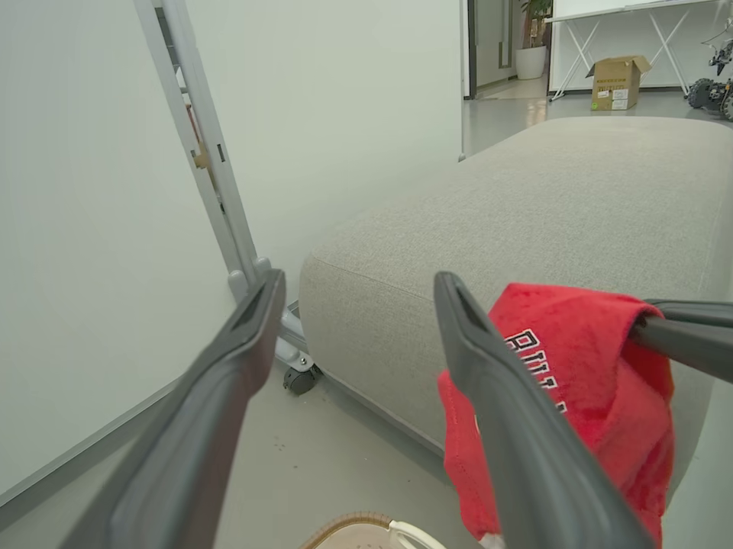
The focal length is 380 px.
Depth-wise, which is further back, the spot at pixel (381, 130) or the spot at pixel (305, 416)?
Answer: Of the spot at pixel (381, 130) and the spot at pixel (305, 416), the one sitting further away is the spot at pixel (381, 130).
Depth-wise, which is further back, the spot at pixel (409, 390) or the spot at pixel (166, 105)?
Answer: Of the spot at pixel (409, 390) and the spot at pixel (166, 105), the one sitting further away is the spot at pixel (166, 105).
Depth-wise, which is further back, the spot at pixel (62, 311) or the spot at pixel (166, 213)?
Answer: Of the spot at pixel (62, 311) and the spot at pixel (166, 213), the one sitting further away is the spot at pixel (166, 213).
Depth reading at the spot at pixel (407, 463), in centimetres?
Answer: In this image, the depth of the spot at pixel (407, 463) is roughly 63.2 cm.
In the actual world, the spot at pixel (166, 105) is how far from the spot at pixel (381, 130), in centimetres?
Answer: The distance of the spot at pixel (166, 105) from the spot at pixel (381, 130) is about 58.3 cm.
